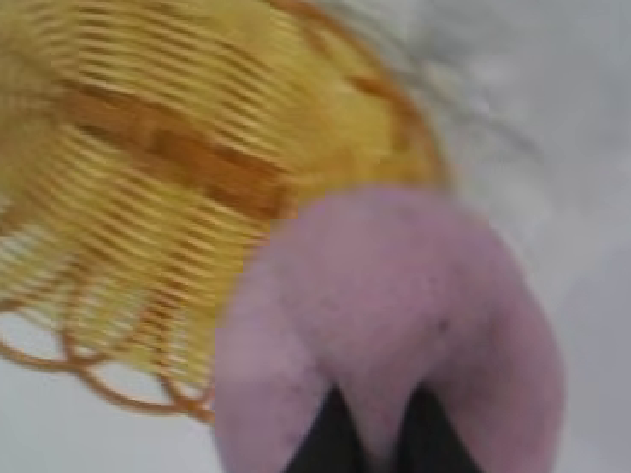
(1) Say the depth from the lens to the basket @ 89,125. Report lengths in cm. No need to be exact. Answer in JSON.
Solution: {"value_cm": 26}
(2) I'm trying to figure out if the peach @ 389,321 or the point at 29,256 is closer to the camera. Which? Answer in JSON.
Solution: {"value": "peach @ 389,321"}
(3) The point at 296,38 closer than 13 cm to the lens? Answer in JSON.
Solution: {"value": false}
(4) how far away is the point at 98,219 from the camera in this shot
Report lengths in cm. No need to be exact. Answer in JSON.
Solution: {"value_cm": 26}
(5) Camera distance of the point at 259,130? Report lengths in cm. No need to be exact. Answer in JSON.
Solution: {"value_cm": 24}
